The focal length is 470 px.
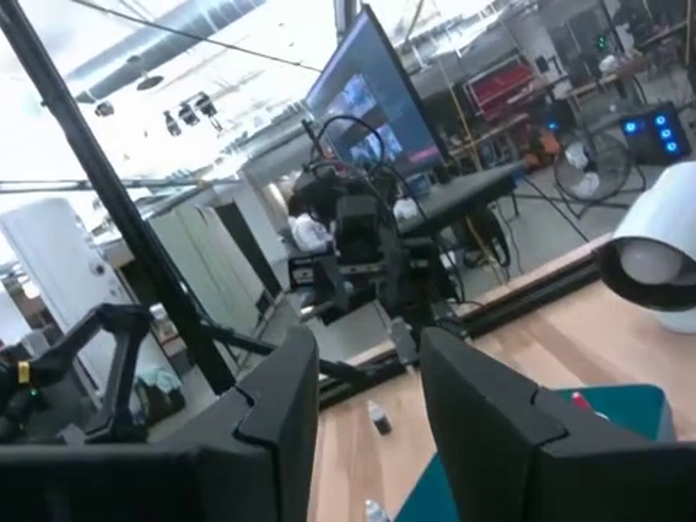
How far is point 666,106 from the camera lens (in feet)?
12.52

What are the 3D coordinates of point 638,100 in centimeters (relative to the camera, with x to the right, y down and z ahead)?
(262.5, -145.0, 436.3)

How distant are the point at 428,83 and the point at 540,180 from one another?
1393 mm

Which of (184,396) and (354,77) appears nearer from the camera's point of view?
(354,77)

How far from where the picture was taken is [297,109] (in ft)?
16.40

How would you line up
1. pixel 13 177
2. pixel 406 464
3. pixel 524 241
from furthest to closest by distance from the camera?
pixel 13 177
pixel 524 241
pixel 406 464

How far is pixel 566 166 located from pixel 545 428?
4.66m

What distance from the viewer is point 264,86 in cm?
489.1

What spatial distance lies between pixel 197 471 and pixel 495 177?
145.6cm

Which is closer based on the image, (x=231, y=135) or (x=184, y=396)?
(x=184, y=396)

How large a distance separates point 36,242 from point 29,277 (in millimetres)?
326

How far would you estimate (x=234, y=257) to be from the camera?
5.13 meters

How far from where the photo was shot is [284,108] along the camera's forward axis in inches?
195.81

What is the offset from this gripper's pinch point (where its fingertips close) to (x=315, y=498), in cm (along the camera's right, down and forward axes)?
(-4.7, 28.5, 48.8)

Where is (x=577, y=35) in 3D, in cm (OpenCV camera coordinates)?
(207.8, -204.4, 434.9)

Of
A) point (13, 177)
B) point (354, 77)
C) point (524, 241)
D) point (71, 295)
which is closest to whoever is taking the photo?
point (354, 77)

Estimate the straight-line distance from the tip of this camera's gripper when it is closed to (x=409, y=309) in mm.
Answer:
713

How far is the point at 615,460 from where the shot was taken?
0.05 meters

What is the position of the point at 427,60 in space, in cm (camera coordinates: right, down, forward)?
(74.6, -191.1, 451.8)

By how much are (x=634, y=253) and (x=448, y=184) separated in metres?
1.19

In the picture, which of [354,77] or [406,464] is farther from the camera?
[354,77]

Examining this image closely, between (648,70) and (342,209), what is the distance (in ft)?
15.89

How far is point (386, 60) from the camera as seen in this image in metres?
1.16

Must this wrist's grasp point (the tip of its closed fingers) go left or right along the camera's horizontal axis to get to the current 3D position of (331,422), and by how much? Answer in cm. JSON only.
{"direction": "left", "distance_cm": 3.4}

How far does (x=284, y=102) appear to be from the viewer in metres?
4.96

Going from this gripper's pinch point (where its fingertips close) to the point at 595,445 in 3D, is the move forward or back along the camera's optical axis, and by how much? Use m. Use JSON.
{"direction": "back", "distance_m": 0.052}

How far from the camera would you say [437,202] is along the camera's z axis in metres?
1.49
